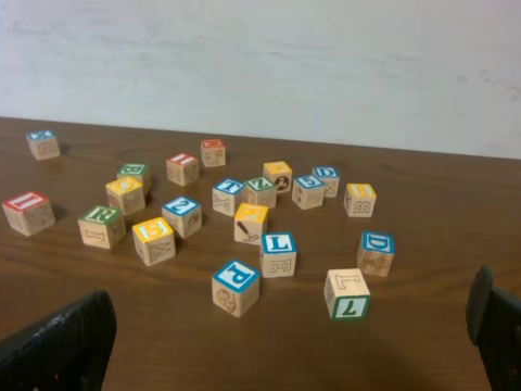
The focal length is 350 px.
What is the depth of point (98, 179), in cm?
46.1
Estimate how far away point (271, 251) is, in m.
0.32
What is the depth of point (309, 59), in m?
0.55
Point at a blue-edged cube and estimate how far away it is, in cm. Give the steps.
Pixel: (278, 248)
Endpoints: (277, 232), (277, 276)
Apparent size = 276 - 232 = 44 px
Actual size ≈ 4.1 cm
Depth = focal length × actual size / apparent size = 350 × 4.1 / 44 = 32.6 cm
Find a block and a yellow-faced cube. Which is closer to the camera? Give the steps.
Block: at (238, 277), depth ≈ 28.6 cm
Yellow-faced cube: at (153, 232), depth ≈ 33.0 cm
Depths: 28.6 < 33.0
Answer: block
